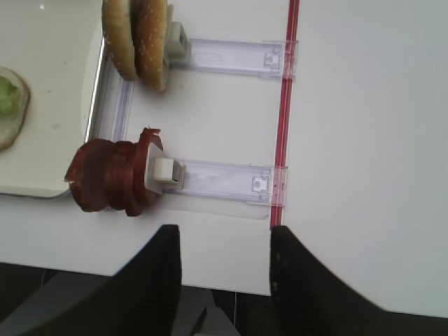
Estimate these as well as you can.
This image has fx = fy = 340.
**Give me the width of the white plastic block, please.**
17 mm

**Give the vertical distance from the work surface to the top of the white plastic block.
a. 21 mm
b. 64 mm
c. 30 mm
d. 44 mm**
d. 44 mm

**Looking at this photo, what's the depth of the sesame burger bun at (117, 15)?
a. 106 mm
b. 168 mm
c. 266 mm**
c. 266 mm

